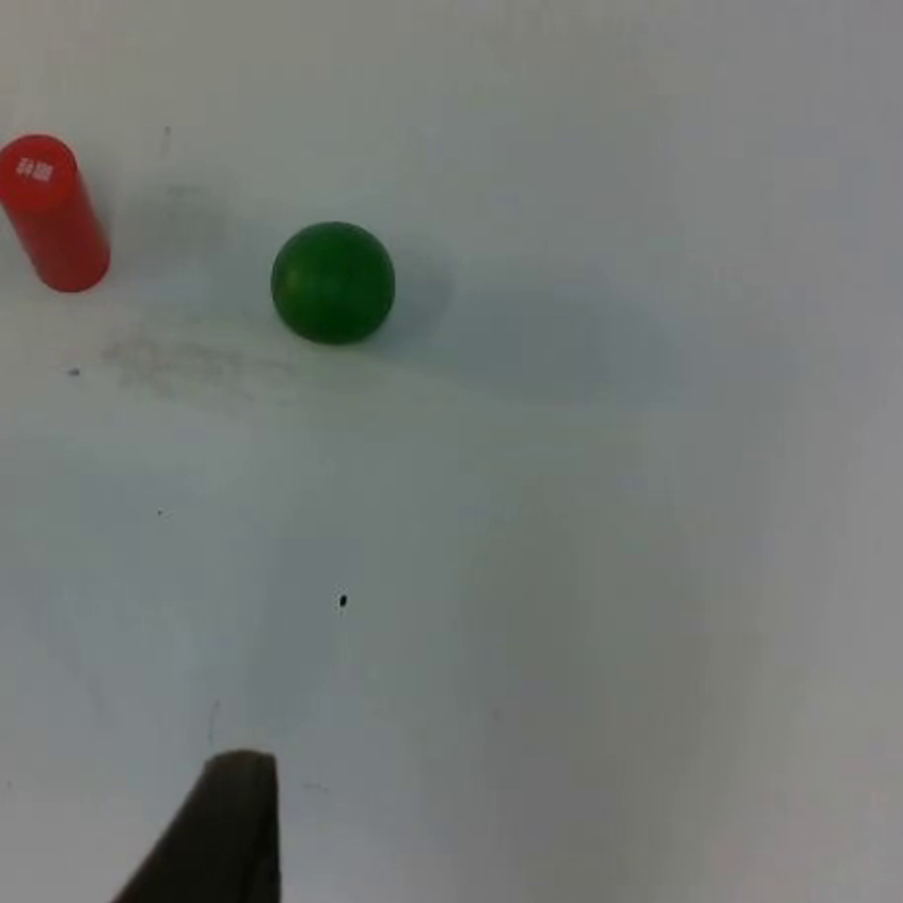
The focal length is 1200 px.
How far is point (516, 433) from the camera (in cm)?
43.4
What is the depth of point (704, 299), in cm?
45.1
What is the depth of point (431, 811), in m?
0.391
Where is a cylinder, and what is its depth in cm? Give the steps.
Location: (40, 186)
Endpoints: (14, 229), (87, 199)
Apparent size = sqrt((87 - 14)^2 + (229 - 199)^2) = 79 px
Real size ≈ 2.7 cm
Distance = focal length * real size / apparent size = 1200 * 2.7 / 79 = 41.0 cm
